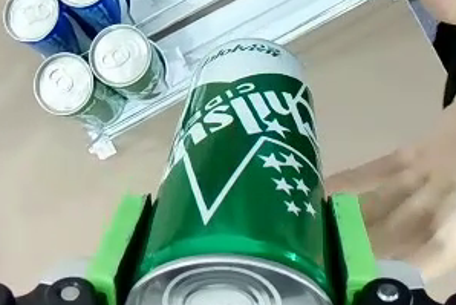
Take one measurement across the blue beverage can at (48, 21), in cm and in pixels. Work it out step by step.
Physical size ≈ 4.6 cm
Edge pixels: (22, 42), (65, 9)
Size in pixels = √((65 - 22)² + (42 - 9)²) = 54 px
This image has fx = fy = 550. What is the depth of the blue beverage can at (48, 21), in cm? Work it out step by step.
Distance = focal length · physical size / size in pixels = 550 · 4.6 / 54 = 46.9 cm
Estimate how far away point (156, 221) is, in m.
0.122
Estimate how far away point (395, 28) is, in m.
0.579
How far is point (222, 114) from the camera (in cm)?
15.2
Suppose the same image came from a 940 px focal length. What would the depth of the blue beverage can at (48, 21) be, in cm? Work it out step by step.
Distance = focal length · physical size / size in pixels = 940 · 4.6 / 54 = 80.1 cm
